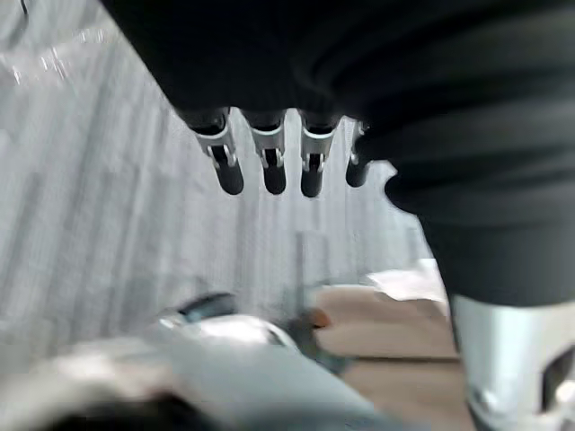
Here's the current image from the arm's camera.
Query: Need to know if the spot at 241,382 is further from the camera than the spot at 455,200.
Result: Yes.
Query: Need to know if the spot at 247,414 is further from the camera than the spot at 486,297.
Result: Yes.
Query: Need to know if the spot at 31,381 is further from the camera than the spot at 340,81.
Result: Yes.
